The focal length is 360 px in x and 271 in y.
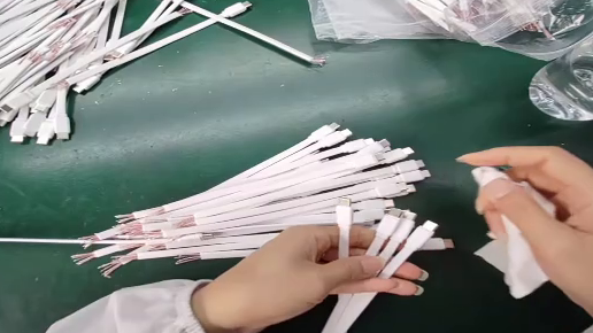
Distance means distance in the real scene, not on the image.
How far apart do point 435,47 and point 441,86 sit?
0.050 meters

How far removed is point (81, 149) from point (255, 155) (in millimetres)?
141

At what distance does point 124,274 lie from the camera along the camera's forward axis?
259 millimetres

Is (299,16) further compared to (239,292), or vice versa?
(299,16)

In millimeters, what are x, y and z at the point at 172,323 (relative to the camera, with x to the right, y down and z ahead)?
(-64, 107, 183)

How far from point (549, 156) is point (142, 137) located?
279 mm

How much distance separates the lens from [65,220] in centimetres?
26.9

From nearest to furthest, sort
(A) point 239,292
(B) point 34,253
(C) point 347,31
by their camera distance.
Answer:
1. (A) point 239,292
2. (B) point 34,253
3. (C) point 347,31

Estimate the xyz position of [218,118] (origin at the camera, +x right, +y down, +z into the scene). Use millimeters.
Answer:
(-65, -53, 300)

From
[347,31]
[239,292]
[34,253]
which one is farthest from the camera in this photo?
[347,31]

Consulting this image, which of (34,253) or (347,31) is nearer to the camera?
(34,253)

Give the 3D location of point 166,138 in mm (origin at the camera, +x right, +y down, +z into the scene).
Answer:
(-107, -31, 292)

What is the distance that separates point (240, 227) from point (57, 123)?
0.186 m

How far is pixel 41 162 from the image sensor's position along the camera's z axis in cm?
28.1

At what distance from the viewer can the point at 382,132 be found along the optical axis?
0.303m

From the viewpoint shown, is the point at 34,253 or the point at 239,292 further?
the point at 34,253

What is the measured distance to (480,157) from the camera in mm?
228

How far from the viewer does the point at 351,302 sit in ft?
0.802

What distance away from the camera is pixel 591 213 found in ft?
0.620

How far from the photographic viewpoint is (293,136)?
29.8 centimetres

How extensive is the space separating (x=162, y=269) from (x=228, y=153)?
125 millimetres

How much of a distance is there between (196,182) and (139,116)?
8.9 cm

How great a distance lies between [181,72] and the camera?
1.017 feet
